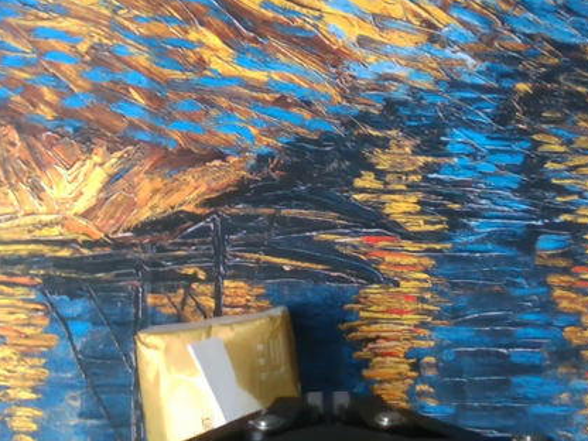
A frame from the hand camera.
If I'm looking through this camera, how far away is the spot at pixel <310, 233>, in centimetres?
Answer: Roughly 43.1 centimetres
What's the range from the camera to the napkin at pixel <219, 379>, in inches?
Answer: Roughly 12.5 inches
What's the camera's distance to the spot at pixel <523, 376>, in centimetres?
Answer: Roughly 41.6 centimetres
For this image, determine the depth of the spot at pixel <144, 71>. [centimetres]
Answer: Roughly 44.5 centimetres
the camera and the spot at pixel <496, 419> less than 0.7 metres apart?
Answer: Yes
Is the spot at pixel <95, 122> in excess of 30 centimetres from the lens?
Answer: Yes
